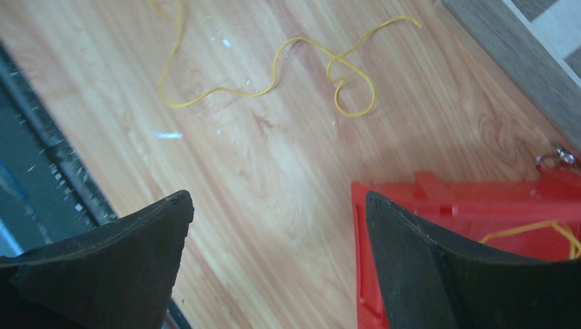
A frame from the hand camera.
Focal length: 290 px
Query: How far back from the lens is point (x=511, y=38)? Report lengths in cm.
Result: 18.8 cm, roughly.
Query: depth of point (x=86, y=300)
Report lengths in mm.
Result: Around 72 mm.
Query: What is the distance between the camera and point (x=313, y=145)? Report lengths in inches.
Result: Its depth is about 10.2 in.
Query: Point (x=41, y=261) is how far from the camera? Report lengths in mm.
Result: Depth: 62 mm.
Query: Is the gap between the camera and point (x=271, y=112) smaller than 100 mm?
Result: nope
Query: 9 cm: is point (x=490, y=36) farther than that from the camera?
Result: yep
